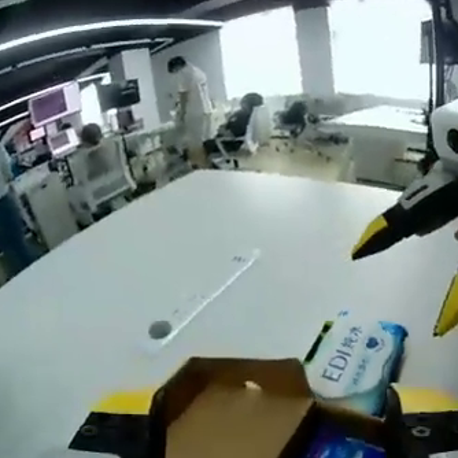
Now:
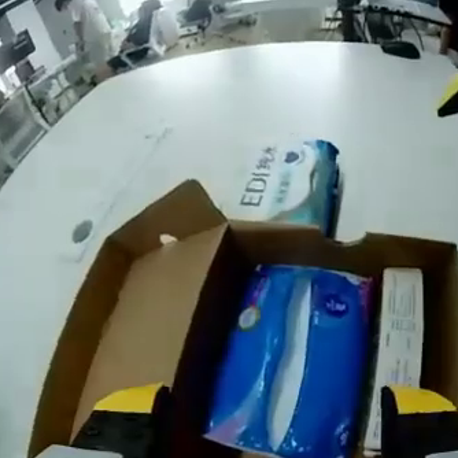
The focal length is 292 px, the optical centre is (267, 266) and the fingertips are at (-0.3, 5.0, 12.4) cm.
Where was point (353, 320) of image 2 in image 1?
out of view
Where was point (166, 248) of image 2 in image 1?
[250, 393]
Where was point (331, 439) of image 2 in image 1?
out of view
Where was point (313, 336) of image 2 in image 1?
out of view
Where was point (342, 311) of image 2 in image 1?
out of view
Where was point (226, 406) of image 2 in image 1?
out of view
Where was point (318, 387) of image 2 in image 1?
out of view
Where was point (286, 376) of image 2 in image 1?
out of view
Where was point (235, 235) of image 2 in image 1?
[317, 409]
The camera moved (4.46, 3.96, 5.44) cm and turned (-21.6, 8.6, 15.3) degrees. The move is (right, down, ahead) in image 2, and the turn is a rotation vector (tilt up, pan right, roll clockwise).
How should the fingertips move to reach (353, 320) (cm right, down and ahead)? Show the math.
Match in image 1: out of view, so can't triangulate
Depth ≈ 17.6 cm
Right of the camera ≈ 5.4 cm
Down from the camera ≈ 3.4 cm
From the fingertips = (right, down, depth) − fingertips = (5.4, 3.4, 17.6) − (-0.3, 5.0, 12.4) = (5.7, -1.6, 5.2) cm
Between the fingers? no
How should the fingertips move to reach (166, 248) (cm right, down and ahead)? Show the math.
Match in image 1: (250, 393)
Lens distortion: too large to triangulate
Depth ≈ 23.6 cm
Right of the camera ≈ -8.5 cm
Down from the camera ≈ -1.5 cm
From the fingertips = (right, down, depth) − fingertips = (-8.5, -1.5, 23.6) − (-0.3, 5.0, 12.4) = (-8.2, -6.5, 11.2) cm
Between the fingers? no
